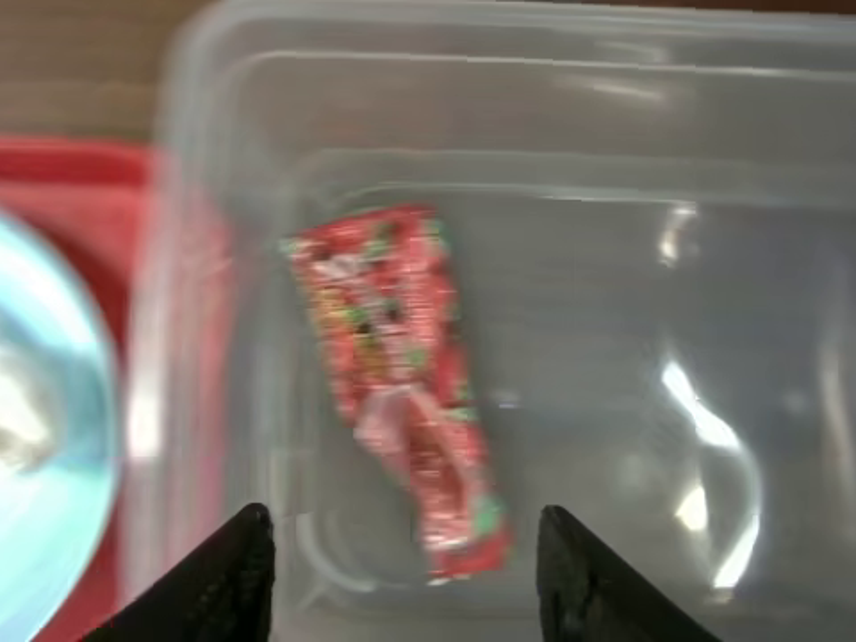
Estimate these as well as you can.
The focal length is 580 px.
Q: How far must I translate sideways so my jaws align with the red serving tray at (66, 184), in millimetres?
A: Around 131 millimetres to the left.
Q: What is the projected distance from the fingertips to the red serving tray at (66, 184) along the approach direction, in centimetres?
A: Still 15.0 centimetres.
